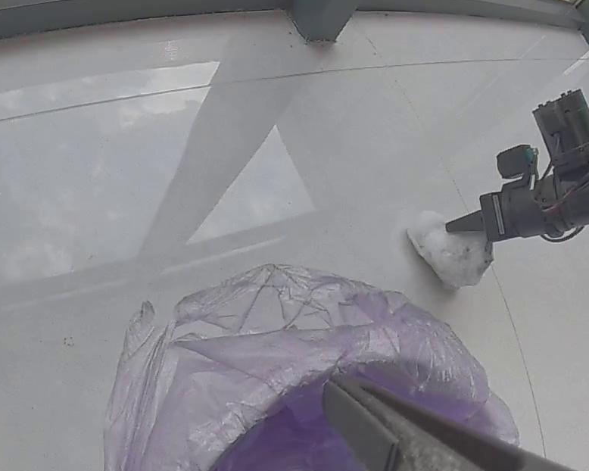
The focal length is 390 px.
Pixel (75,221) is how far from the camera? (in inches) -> 14.4
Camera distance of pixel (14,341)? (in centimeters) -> 30.6
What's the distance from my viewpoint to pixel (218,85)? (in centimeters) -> 50.4
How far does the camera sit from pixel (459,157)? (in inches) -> 26.8
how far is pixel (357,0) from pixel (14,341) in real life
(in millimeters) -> 631
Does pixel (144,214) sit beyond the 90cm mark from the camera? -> No.
